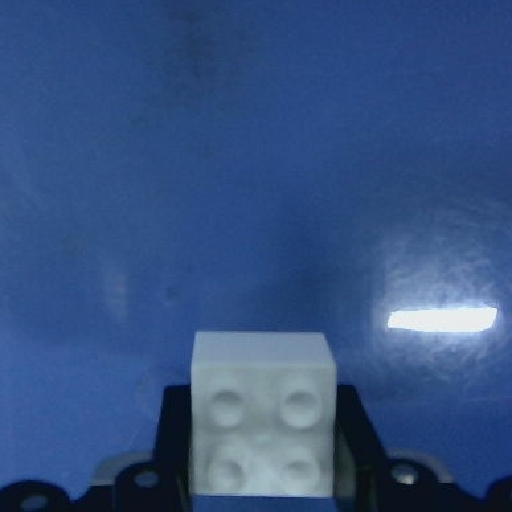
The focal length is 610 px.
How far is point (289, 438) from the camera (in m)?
0.135
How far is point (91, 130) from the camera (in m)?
0.157
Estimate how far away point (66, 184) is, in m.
0.160
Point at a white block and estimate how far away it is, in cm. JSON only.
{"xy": [262, 386], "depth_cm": 13.5}
